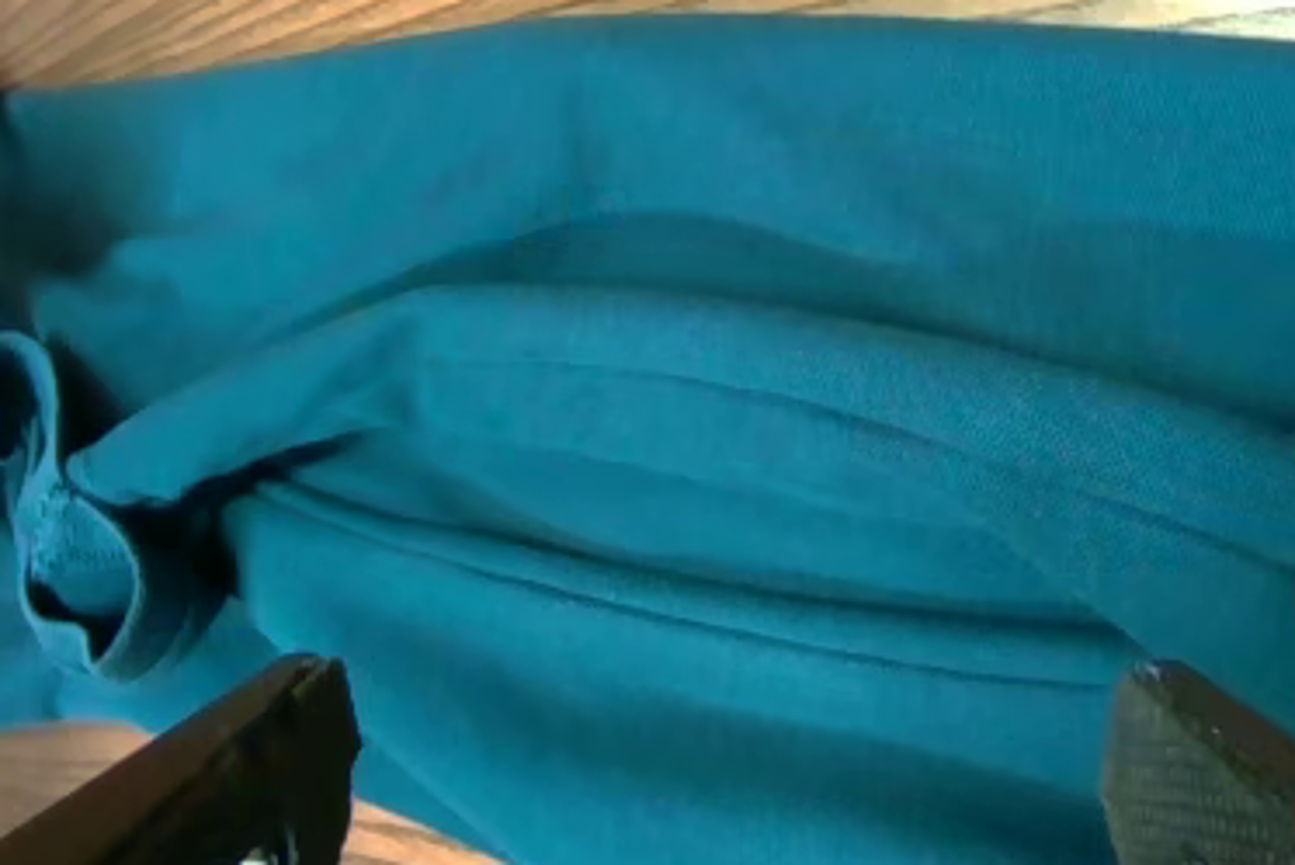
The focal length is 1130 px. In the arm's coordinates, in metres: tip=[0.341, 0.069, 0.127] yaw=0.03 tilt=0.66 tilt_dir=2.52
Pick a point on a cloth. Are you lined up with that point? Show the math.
Cloth: at (741, 383)
Going straight down, the gripper lands at: (1074, 486)
Error right in the image ≈ -0.066 m
Error up in the image ≈ 0.013 m
Image right, in the arm's axes = (cos(yaw), sin(yaw)) = (cos(0.03), sin(0.03)) = (1.000, 0.030)
Image up, in the arm's axes = (-sin(yaw), cos(yaw)) = (-0.030, 1.000)
Move = error right × image right + error up × image up = -0.066 × (1.000, 0.030) + 0.013 × (-0.030, 1.000) = (-0.066, 0.011) m
Target = tip + move = (0.341, 0.069) + (-0.066, 0.011) = (0.275, 0.080) m
Length of the move = √((-0.066)² + 0.011²) = 0.067 m
Lined up (within 0.02 m)? 0.067 ≥ 0.02, so no
